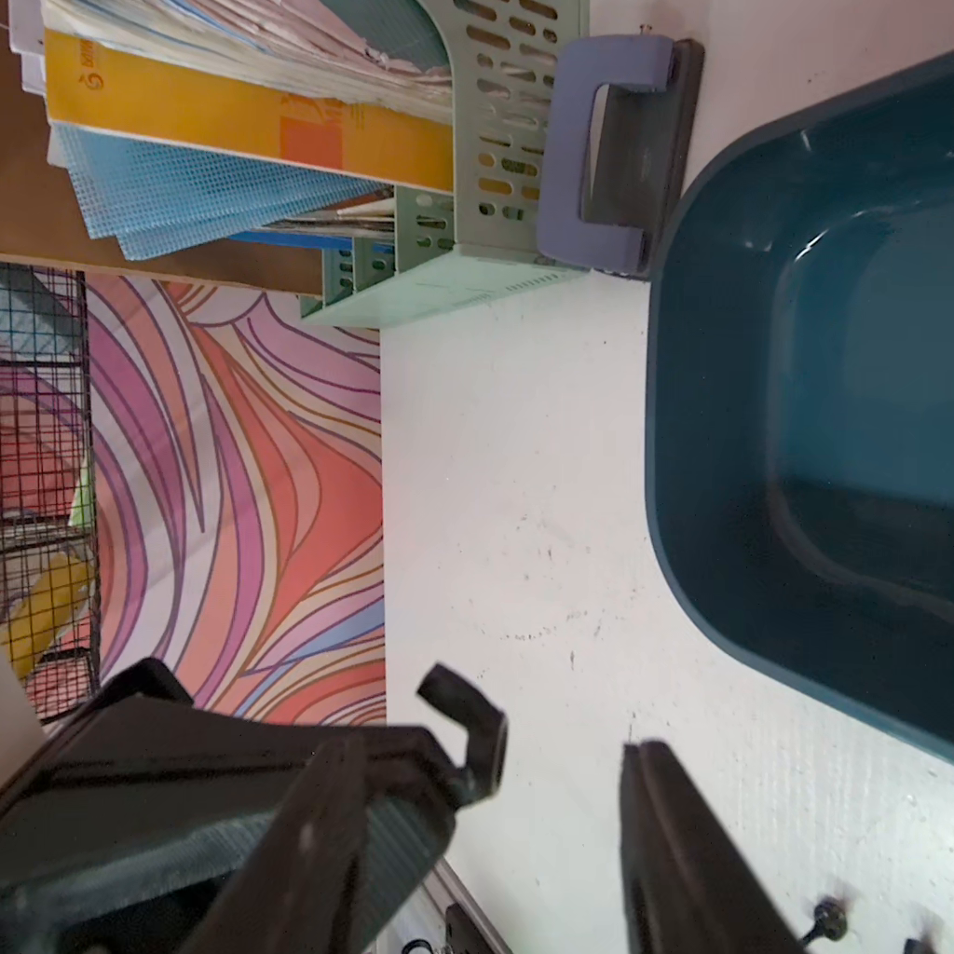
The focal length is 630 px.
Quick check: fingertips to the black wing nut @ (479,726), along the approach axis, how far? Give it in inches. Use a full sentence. Along the gripper's pointing direction, the black wing nut @ (479,726) lies ahead of the fingertips by 0.8 in.
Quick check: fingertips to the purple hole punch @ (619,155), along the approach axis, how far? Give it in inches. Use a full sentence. Along the gripper's pointing direction, the purple hole punch @ (619,155) lies ahead of the fingertips by 11.6 in.
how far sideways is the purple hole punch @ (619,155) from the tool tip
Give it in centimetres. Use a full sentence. In the left-right direction, the purple hole punch @ (619,155) is displaced from the claw by 5.8 cm to the right.
